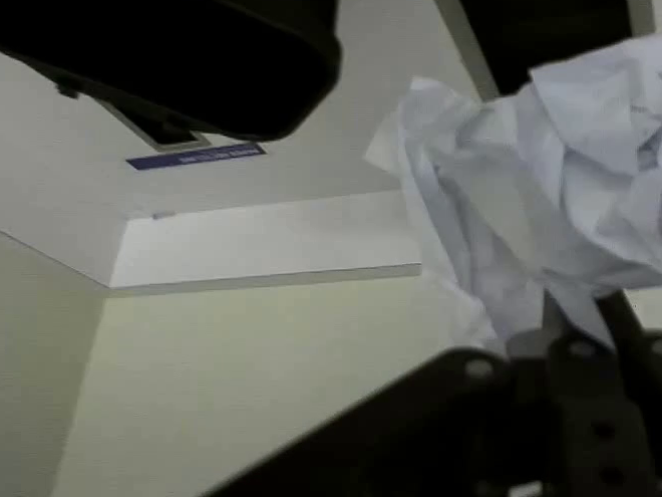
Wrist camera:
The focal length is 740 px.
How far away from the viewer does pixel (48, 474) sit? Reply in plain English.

About 95.8 cm from the camera.

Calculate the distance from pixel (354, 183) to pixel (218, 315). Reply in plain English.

~24.4 cm

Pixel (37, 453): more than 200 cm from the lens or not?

no

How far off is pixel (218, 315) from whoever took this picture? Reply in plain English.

It's 95.3 cm away.

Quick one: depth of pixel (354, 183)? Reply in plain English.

Around 87.6 cm.

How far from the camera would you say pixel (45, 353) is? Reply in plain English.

It's about 95.9 cm away.

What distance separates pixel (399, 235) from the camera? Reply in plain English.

It's about 85.3 cm away.

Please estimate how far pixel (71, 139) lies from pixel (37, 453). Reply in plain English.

About 37.7 cm.

